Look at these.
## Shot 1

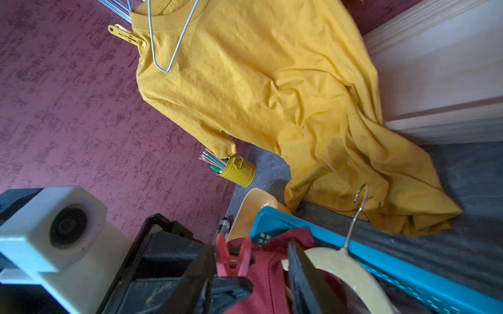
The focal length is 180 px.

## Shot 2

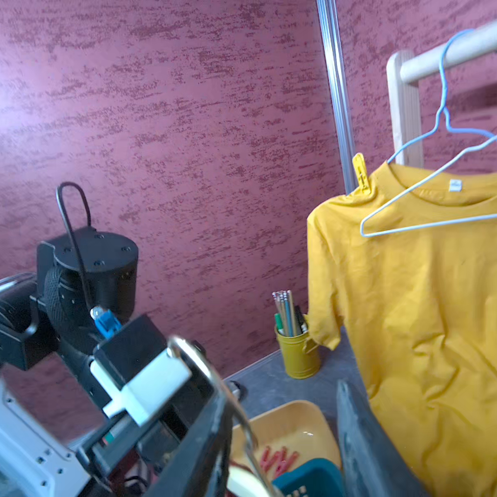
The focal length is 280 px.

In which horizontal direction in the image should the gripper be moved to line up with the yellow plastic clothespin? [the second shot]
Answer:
right
